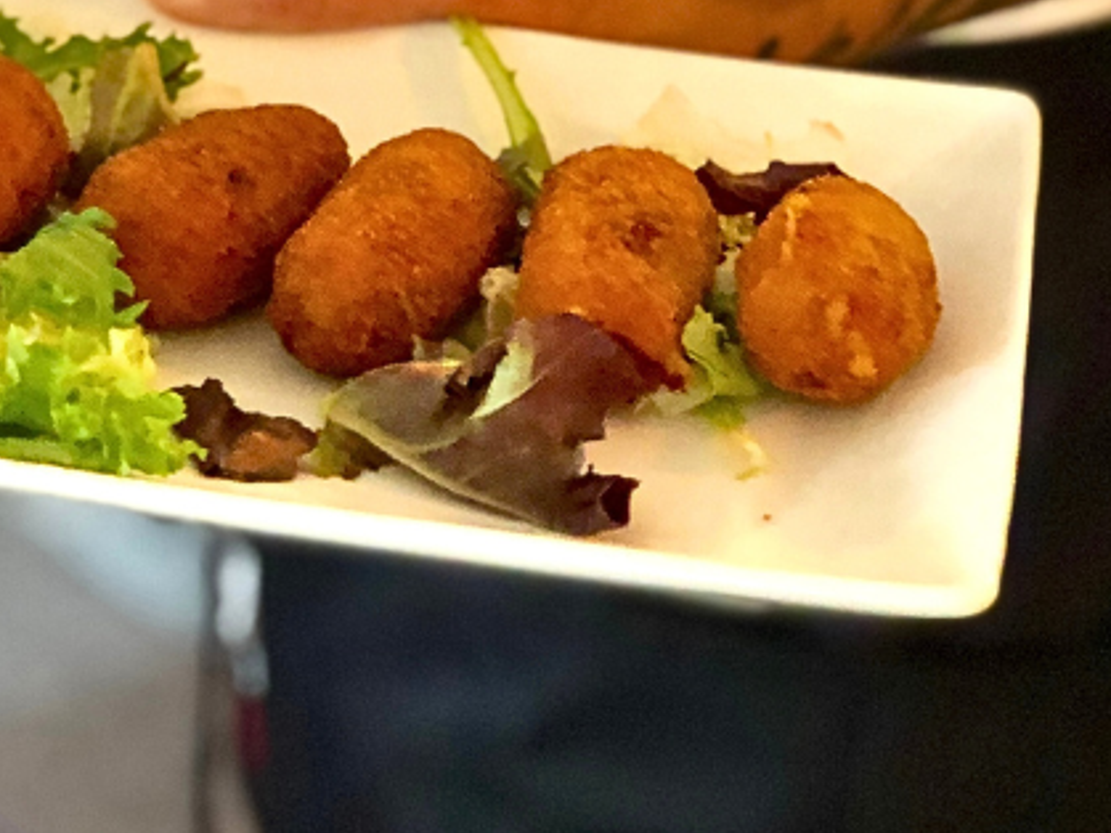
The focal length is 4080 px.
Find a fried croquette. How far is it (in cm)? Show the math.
Position in the image: (216, 205)
Edges: (128, 274), (327, 118)
Size in pixels = √((327 − 128)² + (274 − 118)²) = 253 px
Actual size ≈ 4.4 cm
Distance = focal length × actual size / size in pixels = 4080 × 4.4 / 253 = 71.0 cm
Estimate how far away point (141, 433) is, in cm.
65.4
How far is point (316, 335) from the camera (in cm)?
69.5
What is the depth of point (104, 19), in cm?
75.7
